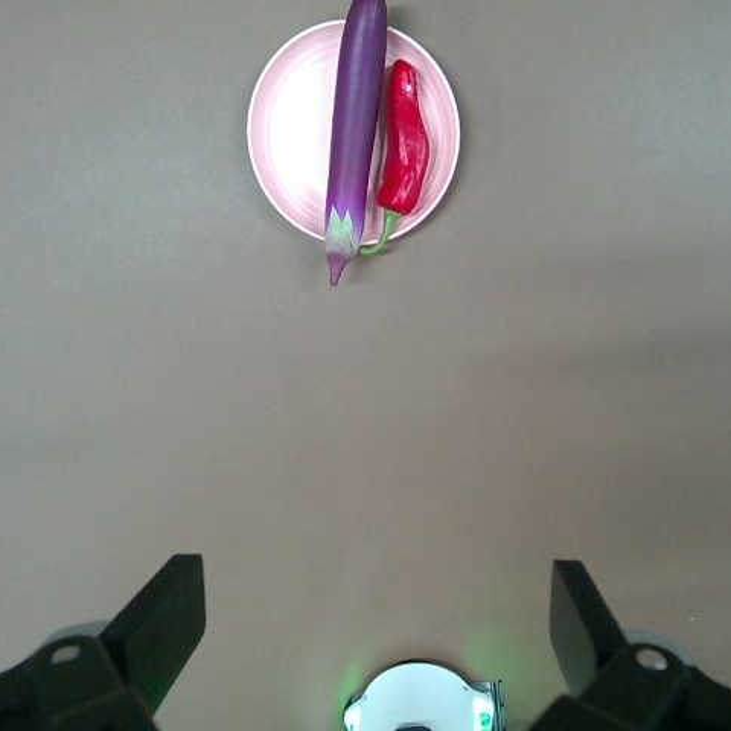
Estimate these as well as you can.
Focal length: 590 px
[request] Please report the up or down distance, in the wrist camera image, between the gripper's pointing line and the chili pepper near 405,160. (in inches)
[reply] 8.6 inches up
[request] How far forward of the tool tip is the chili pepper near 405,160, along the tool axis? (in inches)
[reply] 15.3 inches
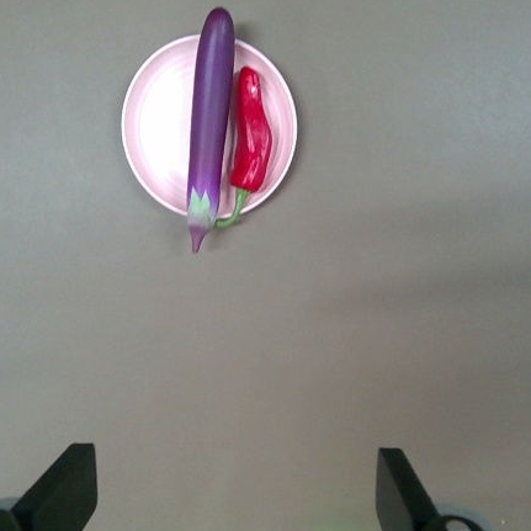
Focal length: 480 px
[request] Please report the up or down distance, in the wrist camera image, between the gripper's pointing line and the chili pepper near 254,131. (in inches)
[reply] 8.2 inches up
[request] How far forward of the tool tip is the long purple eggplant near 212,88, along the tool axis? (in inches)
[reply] 14.0 inches
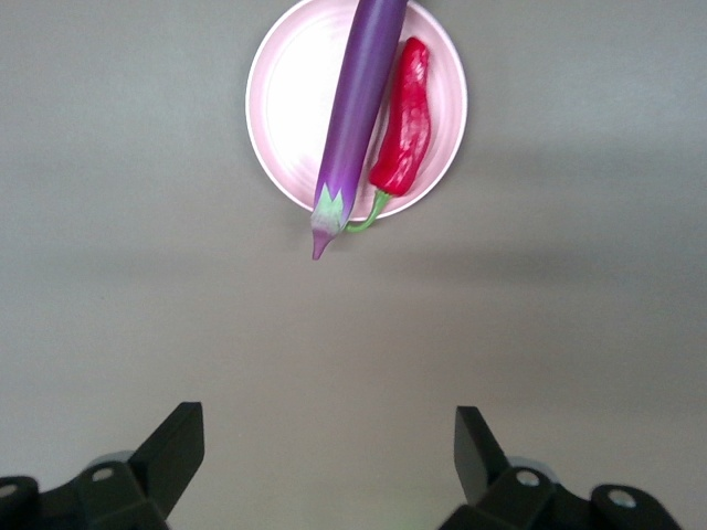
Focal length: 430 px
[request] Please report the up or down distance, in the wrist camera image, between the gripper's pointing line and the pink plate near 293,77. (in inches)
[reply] 8.6 inches up
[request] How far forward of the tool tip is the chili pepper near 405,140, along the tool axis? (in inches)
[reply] 8.6 inches
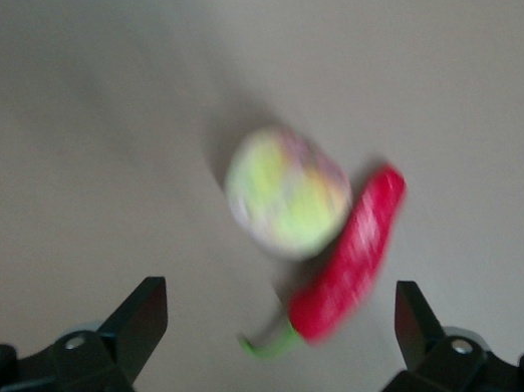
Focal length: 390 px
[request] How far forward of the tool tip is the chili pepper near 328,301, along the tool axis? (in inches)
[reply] 3.6 inches
